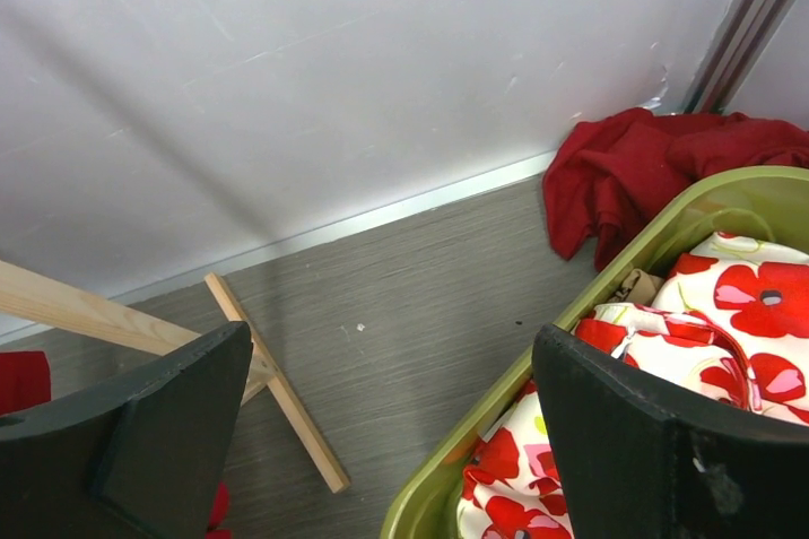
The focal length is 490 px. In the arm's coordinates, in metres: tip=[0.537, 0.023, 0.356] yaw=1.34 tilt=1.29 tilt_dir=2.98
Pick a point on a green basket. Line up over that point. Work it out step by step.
Green basket: pixel (797, 208)
Spot straight below the gripper: (474, 432)
Gap right in the picture ≈ 0.229 m
Gap up in the picture ≈ 0.120 m
Picture right, in the arm's axes = (cos(yaw), sin(yaw)) = (cos(1.34), sin(1.34)) = (0.229, 0.973)
Picture up, in the arm's axes = (-sin(yaw), cos(yaw)) = (-0.973, 0.229)
Move = gap right × picture right + gap up × picture up = 0.229 × (0.229, 0.973) + 0.120 × (-0.973, 0.229) = (-0.064, 0.250) m
New position = tip + move = (0.537, 0.023) + (-0.064, 0.250) = (0.473, 0.273) m
Length of the move = √((-0.064)² + 0.250²) = 0.258 m
Lined up already (within 0.02 m)? 0.258 ≥ 0.02, so no
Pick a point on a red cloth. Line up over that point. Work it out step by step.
Red cloth: pixel (631, 157)
Spot straight below the gripper: (474, 432)
Gap right in the picture ≈ 0.160 m
Gap up in the picture ≈ 0.227 m
Picture right, in the arm's axes = (cos(yaw), sin(yaw)) = (cos(1.34), sin(1.34)) = (0.229, 0.973)
Picture up, in the arm's axes = (-sin(yaw), cos(yaw)) = (-0.973, 0.229)
Move = gap right × picture right + gap up × picture up = 0.160 × (0.229, 0.973) + 0.227 × (-0.973, 0.229) = (-0.184, 0.208) m
New position = tip + move = (0.537, 0.023) + (-0.184, 0.208) = (0.353, 0.231) m
Length of the move = √((-0.184)² + 0.208²) = 0.278 m
Lined up already (within 0.02 m)? 0.278 ≥ 0.02, so no
